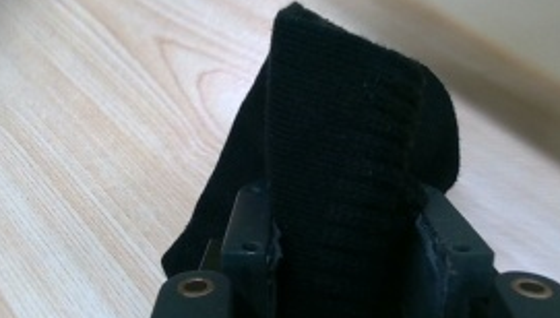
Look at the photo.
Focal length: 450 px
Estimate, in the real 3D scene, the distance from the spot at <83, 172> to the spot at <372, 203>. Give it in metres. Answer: about 0.146 m
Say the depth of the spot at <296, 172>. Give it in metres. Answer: about 0.080 m
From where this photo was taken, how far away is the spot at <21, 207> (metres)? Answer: about 0.188 m
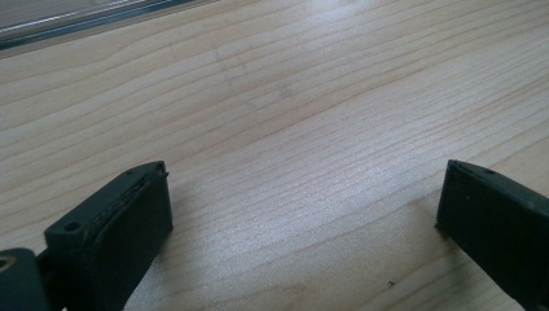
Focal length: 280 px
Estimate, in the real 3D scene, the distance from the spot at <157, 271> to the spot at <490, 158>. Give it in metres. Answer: about 0.128 m
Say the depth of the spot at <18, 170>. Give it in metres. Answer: about 0.108 m
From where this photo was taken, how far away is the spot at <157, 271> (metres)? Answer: about 0.092 m
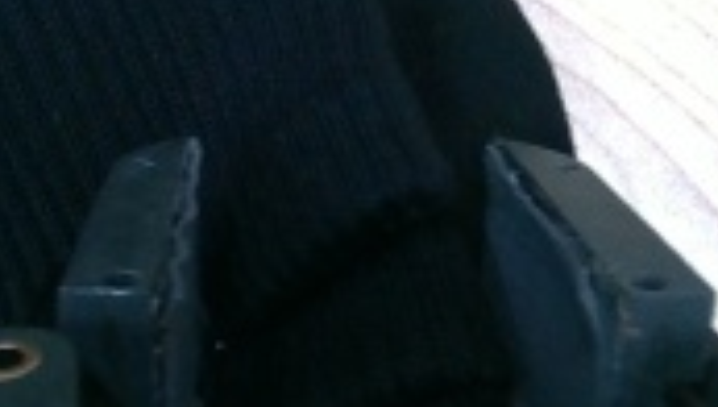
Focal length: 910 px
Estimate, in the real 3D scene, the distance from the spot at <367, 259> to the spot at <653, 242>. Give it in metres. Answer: about 0.030 m
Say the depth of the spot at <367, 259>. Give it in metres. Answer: about 0.096 m
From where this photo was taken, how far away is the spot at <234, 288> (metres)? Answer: about 0.095 m
